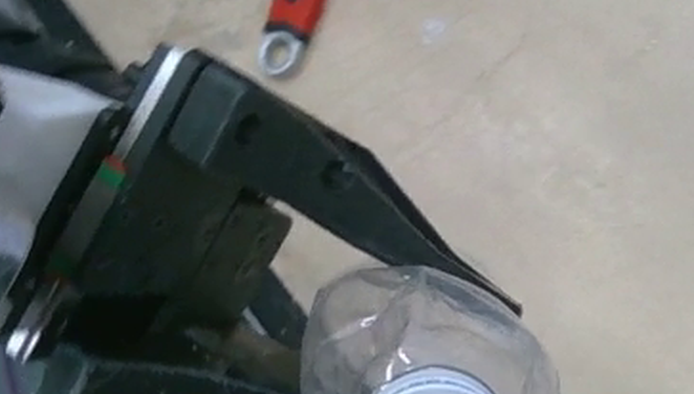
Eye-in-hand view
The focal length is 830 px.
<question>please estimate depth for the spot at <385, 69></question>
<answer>About 21.2 in.</answer>
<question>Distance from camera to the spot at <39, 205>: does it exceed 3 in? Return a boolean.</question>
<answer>True</answer>
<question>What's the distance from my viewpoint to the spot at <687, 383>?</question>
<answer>About 16.4 in.</answer>
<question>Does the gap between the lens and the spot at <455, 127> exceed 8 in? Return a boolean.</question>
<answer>True</answer>
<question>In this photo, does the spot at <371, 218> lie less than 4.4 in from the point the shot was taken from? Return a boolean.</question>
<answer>False</answer>
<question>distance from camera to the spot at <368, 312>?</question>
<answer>About 8.5 in.</answer>
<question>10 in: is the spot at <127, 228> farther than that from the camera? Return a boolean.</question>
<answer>False</answer>
